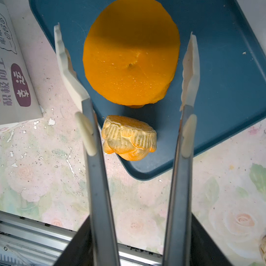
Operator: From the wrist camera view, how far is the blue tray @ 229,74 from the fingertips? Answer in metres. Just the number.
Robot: 0.248
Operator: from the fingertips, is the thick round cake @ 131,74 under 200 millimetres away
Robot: yes
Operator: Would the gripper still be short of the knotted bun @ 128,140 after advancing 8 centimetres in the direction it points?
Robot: yes
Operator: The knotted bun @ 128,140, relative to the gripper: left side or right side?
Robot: left
